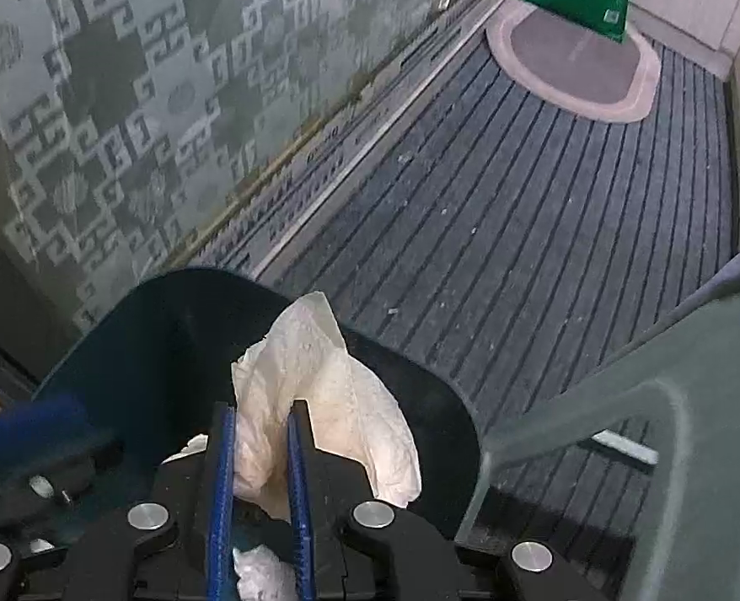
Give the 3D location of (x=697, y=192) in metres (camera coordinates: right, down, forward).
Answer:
(0.610, -0.182, 0.791)

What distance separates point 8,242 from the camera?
0.846ft

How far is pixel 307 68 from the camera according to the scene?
1.579 ft

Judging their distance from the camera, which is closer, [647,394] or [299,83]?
[647,394]

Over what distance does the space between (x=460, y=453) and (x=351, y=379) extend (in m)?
0.156

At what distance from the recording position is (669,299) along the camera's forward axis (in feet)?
2.193

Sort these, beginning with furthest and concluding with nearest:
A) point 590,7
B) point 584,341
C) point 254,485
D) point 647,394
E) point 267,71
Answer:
point 590,7 → point 584,341 → point 267,71 → point 647,394 → point 254,485

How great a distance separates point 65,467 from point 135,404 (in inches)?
7.19

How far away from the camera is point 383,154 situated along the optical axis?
735mm

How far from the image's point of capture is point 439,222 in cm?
68.6

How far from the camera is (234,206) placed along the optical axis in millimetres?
493

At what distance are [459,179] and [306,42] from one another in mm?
344

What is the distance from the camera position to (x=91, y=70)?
0.252 m

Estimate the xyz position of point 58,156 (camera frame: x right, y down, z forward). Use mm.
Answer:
(-187, -89, 265)

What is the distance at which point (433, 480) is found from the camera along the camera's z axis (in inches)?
11.73

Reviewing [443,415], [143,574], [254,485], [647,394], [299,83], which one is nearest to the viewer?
[143,574]

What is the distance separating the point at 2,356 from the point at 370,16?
0.521 metres

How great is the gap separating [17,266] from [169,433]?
19.9 cm

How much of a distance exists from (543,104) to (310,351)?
86.2 cm

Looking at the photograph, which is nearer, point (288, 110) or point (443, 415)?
point (443, 415)

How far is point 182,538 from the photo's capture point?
0.245 feet

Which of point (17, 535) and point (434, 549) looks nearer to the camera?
point (434, 549)

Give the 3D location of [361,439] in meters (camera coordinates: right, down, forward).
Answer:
(-0.001, 0.031, 0.114)
